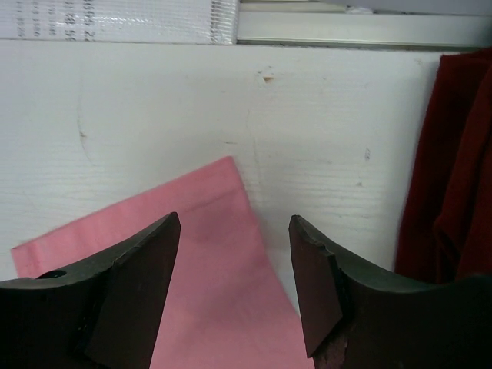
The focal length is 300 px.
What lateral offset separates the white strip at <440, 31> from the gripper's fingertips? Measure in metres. 0.14 m to the right
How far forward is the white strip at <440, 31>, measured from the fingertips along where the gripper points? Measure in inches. 5 in
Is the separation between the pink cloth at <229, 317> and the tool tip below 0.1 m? Yes
